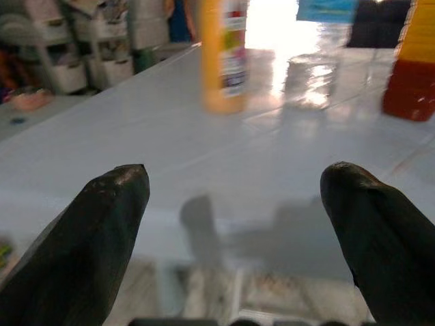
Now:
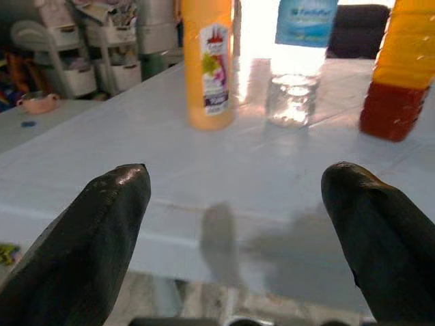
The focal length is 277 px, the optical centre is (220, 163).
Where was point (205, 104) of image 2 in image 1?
[222, 85]
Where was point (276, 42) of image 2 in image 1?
[298, 18]
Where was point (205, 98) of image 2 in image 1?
[222, 78]
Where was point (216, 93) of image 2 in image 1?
[235, 73]
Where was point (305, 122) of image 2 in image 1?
[325, 104]
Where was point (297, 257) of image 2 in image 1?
hidden
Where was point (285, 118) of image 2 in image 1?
[304, 100]
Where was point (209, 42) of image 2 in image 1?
[227, 16]
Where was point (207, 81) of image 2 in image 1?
[226, 60]
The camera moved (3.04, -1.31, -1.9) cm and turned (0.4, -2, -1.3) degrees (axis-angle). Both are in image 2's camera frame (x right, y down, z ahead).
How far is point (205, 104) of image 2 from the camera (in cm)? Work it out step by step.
Match in image 1: (222, 85)
Lens distortion: small
Without the rotation = (222, 85) rotated by (-0.4, 2, 1.3) degrees = (233, 87)
Disparity in x = 233 - 205 = 28 px
Pixels from centre = 233 - 220 = 13 px
Depth = (focal length * move right - pixels from centre * move ahead) / disparity = (277 * 3.04 - 13 * (-1.9)) / 28 = (842.08 - (-24.7)) / 28 = 866.78 / 28 = 31.0 cm
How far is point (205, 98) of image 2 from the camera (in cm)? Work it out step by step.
Match in image 1: (222, 78)
Lens distortion: small
Without the rotation = (222, 78) rotated by (-0.4, 2, 1.3) degrees = (234, 80)
Disparity in x = 234 - 205 = 29 px
Pixels from centre = 234 - 220 = 14 px
Depth = (focal length * move right - pixels from centre * move ahead) / disparity = (277 * 3.04 - 14 * (-1.9)) / 29 = (842.08 - (-26.6)) / 29 = 868.68 / 29 = 30.0 cm
